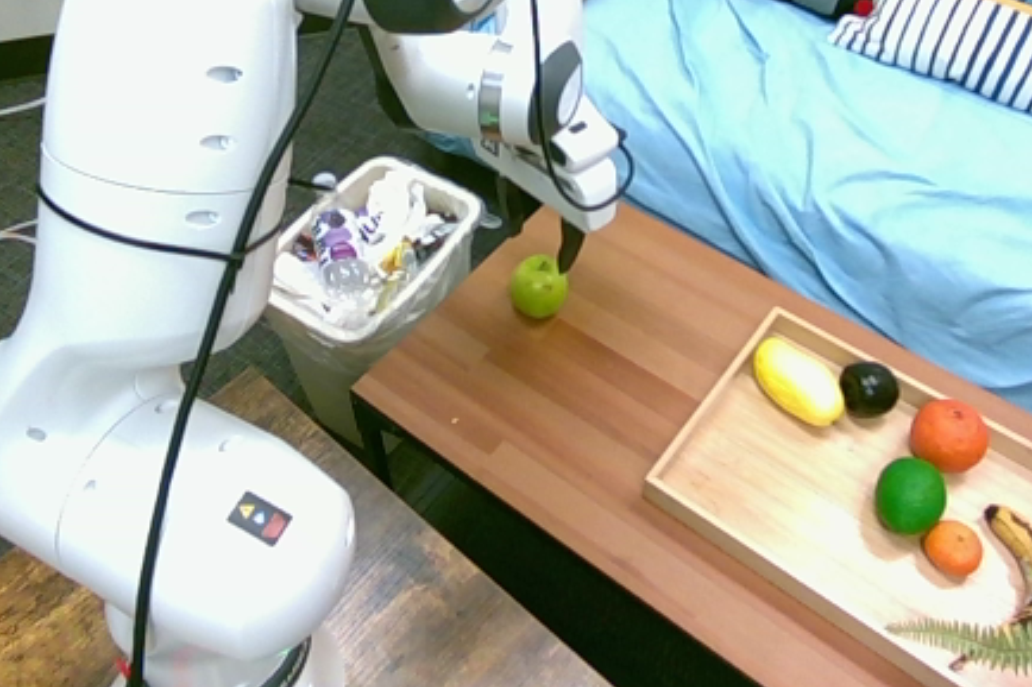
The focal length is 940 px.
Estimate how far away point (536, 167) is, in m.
1.00
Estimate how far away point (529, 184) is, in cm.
102.5
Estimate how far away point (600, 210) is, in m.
0.96
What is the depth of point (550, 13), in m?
0.85
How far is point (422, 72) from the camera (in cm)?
83.6
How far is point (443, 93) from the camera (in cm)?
83.8
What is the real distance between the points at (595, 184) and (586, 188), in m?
0.01
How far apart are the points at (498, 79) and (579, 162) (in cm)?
14.3
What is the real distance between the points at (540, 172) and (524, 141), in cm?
14.9
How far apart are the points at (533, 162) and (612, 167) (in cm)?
9.3
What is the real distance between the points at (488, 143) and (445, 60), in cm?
23.0
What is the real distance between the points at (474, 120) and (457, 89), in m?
0.03
